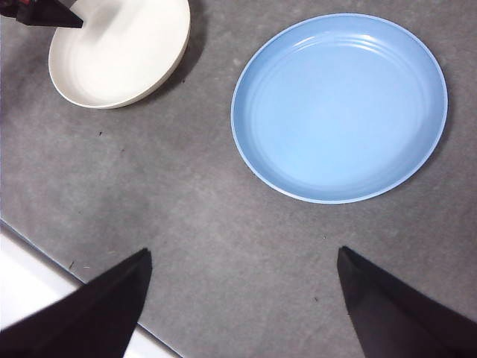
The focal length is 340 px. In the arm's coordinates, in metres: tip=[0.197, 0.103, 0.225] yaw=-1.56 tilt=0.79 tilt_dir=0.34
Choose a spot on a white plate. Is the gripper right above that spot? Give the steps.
White plate: at (108, 63)
Where the gripper would land: (311, 288)
Error right in the picture ≈ -0.241 m
Error up in the picture ≈ 0.277 m
Picture right, in the arm's axes = (cos(yaw), sin(yaw)) = (cos(-1.56), sin(-1.56)) = (0.011, -1.000)
Picture up, in the arm's axes = (-sin(yaw), cos(yaw)) = (1.000, 0.011)
Move = error right * picture right + error up * picture up = -0.241 * (0.011, -1.000) + 0.277 * (1.000, 0.011) = (0.274, 0.244) m
New position = tip + move = (0.197, 0.103) + (0.274, 0.244) = (0.471, 0.347) m
Length of the move = sqrt(0.274^2 + 0.244^2) = 0.367 m
Lined up (within 0.02 m)? 0.367 >= 0.02, so no
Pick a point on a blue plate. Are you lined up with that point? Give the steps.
Blue plate: at (340, 100)
Where the gripper would land: (311, 288)
Error right in the picture ≈ 0.041 m
Error up in the picture ≈ 0.182 m
Picture right, in the arm's axes = (cos(yaw), sin(yaw)) = (cos(-1.56), sin(-1.56)) = (0.011, -1.000)
Picture up, in the arm's axes = (-sin(yaw), cos(yaw)) = (1.000, 0.011)
Move = error right * picture right + error up * picture up = 0.041 * (0.011, -1.000) + 0.182 * (1.000, 0.011) = (0.182, -0.039) m
New position = tip + move = (0.197, 0.103) + (0.182, -0.039) = (0.379, 0.064) m
Length of the move = sqrt(0.182^2 + (-0.039)^2) = 0.186 m
Lined up (within 0.02 m)? 0.186 >= 0.02, so no
